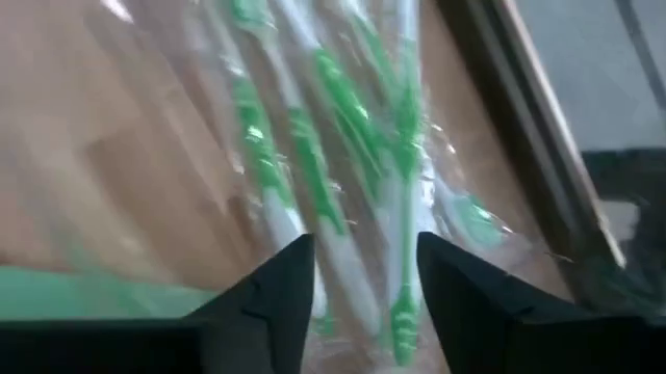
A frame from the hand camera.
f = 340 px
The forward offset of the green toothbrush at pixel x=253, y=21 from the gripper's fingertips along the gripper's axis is 5.7 centimeters.
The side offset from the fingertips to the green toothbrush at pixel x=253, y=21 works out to 4.6 centimeters left.
